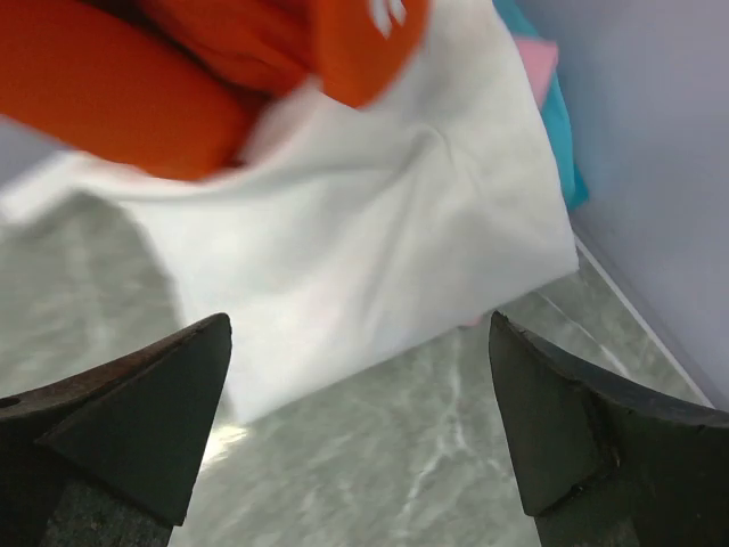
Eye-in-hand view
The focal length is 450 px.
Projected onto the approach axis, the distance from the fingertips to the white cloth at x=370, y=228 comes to 119 millimeters.
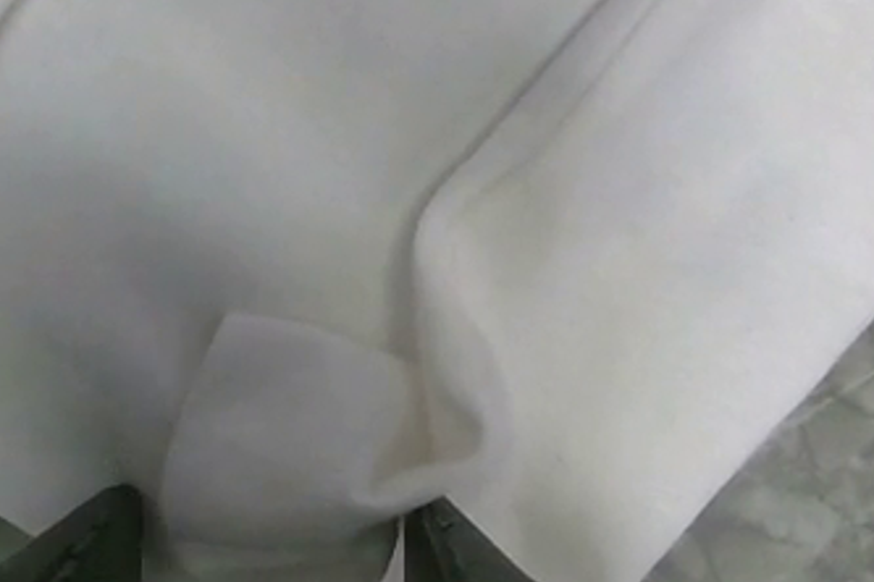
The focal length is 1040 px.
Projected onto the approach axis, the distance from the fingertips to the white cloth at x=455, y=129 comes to 40 millimeters.
